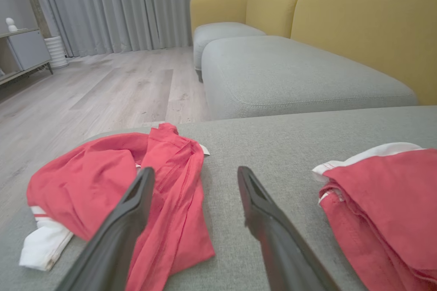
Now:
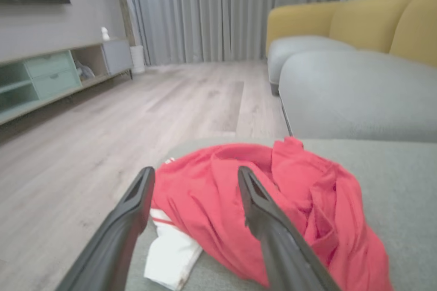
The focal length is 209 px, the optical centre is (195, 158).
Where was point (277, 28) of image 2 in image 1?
[200, 16]
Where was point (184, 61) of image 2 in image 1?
[111, 50]
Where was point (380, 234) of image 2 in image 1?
[219, 192]
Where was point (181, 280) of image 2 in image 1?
[50, 261]
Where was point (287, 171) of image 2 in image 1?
[155, 153]
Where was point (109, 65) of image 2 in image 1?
[20, 61]
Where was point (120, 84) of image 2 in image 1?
[38, 81]
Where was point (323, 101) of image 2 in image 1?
[225, 86]
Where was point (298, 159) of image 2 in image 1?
[166, 141]
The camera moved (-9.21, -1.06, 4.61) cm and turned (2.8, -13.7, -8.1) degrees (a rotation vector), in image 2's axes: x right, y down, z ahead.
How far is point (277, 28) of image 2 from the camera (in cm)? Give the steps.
Same point in image 1: (200, 16)
Lens distortion: small
Corrected for the turn = (200, 16) rotated by (-2.8, 13.7, 8.1) degrees = (270, 30)
Disparity in x = 270 − 277 = -7 px, too small to triangulate
Depth ≈ 244.9 cm
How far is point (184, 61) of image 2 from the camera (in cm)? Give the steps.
Same point in image 1: (111, 50)
Lens distortion: small
Corrected for the turn = (111, 50) rotated by (-2.8, 13.7, 8.1) degrees = (180, 62)
Disparity in x = 180 − 184 = -4 px, too small to triangulate
Depth ≈ 354.8 cm
